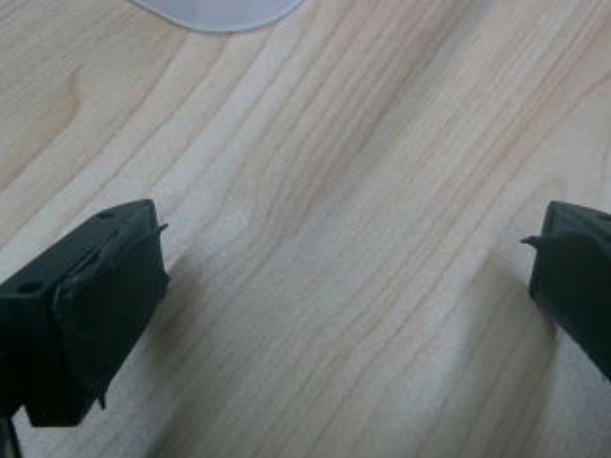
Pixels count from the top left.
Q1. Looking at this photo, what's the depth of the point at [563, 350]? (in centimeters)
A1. 9.2 centimeters.

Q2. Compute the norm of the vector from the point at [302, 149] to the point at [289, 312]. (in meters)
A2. 0.044 meters.

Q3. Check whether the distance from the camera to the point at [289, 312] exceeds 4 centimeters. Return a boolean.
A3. True

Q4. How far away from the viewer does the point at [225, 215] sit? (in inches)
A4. 4.2 inches.

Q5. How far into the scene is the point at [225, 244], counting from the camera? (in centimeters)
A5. 10.3 centimeters.

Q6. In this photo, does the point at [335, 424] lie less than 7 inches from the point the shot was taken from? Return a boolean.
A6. True

